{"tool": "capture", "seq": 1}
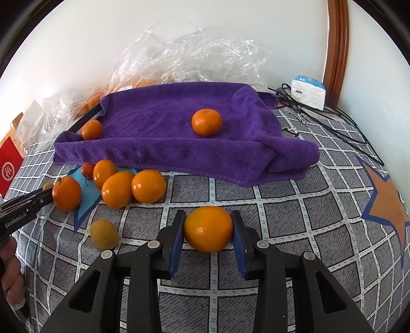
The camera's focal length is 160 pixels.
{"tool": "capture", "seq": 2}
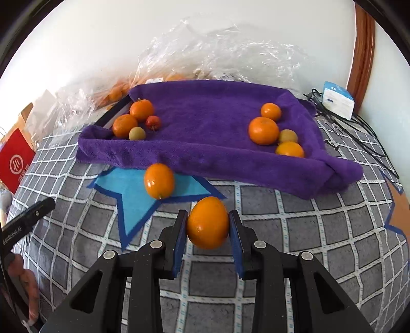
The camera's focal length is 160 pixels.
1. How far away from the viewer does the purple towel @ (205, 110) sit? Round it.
about 25 centimetres
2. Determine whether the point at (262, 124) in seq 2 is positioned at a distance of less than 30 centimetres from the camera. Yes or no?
yes
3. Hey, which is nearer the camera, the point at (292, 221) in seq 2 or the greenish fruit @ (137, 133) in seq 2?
the point at (292, 221) in seq 2
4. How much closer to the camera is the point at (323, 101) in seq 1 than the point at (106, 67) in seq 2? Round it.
9 centimetres
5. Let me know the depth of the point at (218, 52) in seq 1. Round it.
about 30 centimetres
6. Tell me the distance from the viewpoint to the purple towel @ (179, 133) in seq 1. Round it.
about 21 centimetres
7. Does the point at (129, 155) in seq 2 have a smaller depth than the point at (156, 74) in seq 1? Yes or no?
yes
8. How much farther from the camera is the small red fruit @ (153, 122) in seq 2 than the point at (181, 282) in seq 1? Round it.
12 centimetres
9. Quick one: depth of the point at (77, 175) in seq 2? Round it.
about 18 centimetres
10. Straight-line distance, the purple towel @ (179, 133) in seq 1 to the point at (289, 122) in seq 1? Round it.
about 17 centimetres
